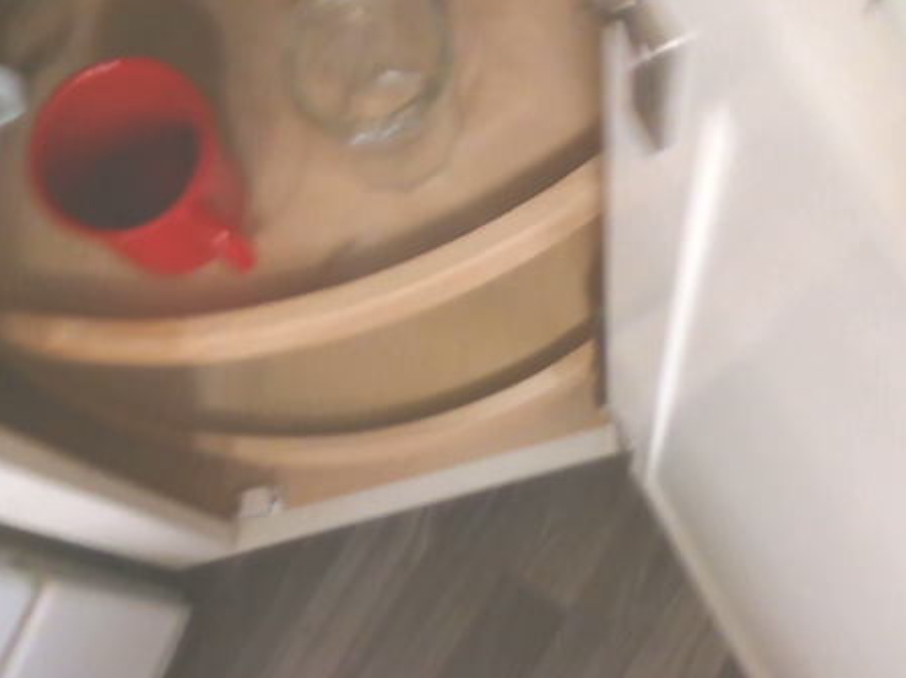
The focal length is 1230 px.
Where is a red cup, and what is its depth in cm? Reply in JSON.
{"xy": [131, 167], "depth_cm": 66.1}
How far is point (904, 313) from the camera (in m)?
0.263
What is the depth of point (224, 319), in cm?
61.6
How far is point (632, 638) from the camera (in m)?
1.017
